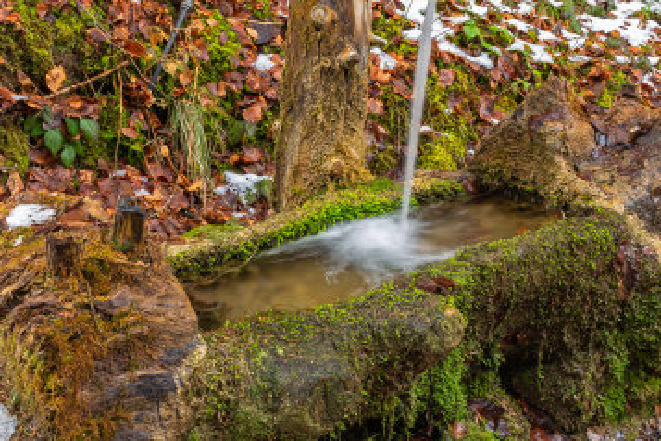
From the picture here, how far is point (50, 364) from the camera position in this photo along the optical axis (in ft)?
6.25

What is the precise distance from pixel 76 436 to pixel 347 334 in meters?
0.96

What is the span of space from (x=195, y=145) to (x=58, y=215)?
5.83ft

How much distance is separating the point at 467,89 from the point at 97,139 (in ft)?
10.0

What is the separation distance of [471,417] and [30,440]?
200 centimetres

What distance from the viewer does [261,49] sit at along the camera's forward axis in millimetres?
5153

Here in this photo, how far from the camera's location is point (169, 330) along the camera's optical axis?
2.09 meters

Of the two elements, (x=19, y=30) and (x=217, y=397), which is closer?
(x=217, y=397)

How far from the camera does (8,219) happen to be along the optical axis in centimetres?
264

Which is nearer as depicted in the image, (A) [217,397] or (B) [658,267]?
(A) [217,397]

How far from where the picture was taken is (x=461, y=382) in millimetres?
3157

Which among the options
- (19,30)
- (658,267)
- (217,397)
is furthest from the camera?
(19,30)

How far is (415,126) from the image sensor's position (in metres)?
3.87

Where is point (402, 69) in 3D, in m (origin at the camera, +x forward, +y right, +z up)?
(5.43, 0.57, 1.20)

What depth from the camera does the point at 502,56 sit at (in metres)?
6.06

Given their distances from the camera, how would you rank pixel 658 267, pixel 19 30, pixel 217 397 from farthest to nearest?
pixel 19 30 > pixel 658 267 > pixel 217 397

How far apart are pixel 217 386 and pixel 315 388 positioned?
0.35m

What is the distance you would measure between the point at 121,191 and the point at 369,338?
2.23m

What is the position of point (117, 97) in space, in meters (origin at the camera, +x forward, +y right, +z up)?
(4.40, -1.37, 0.80)

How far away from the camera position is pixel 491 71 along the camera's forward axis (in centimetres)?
593

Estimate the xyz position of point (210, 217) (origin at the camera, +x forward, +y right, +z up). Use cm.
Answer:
(428, -75, 2)

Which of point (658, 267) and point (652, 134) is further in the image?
point (652, 134)

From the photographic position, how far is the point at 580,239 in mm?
3322
